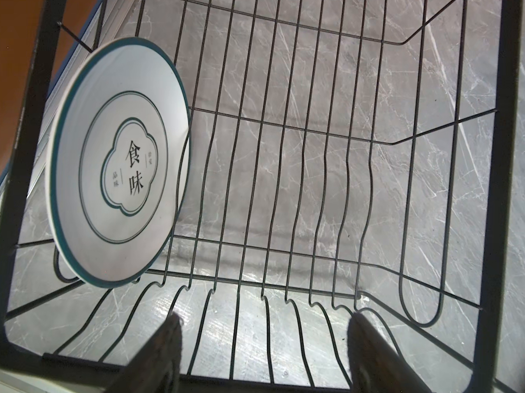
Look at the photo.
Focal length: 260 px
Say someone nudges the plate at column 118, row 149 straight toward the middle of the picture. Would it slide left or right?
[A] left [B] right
B

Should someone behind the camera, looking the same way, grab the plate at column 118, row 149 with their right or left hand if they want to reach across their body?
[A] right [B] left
A

